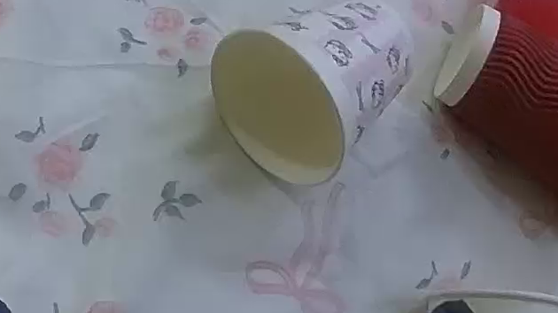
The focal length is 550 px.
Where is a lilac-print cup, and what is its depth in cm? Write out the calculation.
Position in the image: (304, 84)
Opposite edges: (250, 28), (372, 123)
Apparent size = √((372 - 250)² + (123 - 28)²) = 155 px
Real size ≈ 6.0 cm
Depth = focal length · real size / apparent size = 550 · 6.0 / 155 = 21.3 cm
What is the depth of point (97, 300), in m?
0.20
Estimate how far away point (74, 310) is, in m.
0.20
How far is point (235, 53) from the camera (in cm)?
21.5
